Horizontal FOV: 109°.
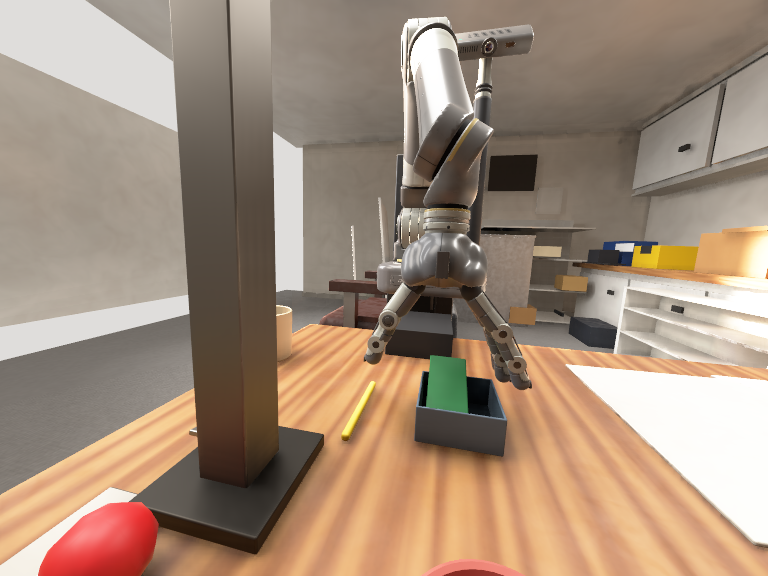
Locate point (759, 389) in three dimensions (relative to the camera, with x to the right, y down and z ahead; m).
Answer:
(0.664, 0.179, 0.489)

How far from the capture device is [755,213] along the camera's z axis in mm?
2653

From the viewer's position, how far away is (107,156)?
375.4cm

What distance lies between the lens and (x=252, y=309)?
0.766 ft

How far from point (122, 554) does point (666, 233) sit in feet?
17.603

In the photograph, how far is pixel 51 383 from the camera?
6.079 feet

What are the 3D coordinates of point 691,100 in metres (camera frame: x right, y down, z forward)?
(3.360, -2.049, 3.024)

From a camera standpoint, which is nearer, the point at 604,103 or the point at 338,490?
the point at 338,490

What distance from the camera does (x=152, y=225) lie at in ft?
14.404

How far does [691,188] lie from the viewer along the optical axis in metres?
3.306

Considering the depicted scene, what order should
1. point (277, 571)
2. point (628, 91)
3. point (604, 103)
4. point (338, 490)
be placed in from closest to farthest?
point (277, 571) → point (338, 490) → point (628, 91) → point (604, 103)

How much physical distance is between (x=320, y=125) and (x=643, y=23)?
3628 millimetres

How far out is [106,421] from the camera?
149.0cm

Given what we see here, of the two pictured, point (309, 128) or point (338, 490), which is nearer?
point (338, 490)

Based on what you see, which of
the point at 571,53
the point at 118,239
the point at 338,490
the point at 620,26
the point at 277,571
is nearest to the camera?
the point at 277,571

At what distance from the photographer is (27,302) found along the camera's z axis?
3115 millimetres

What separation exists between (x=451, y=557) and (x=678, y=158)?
4606 millimetres

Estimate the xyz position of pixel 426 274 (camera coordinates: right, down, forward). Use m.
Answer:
(0.052, -0.017, 0.339)

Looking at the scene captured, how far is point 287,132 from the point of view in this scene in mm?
4492

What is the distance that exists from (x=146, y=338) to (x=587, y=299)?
5166mm

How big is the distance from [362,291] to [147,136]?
512.3 centimetres

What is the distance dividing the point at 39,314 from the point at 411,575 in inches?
198.05

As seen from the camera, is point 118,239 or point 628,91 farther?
point 118,239
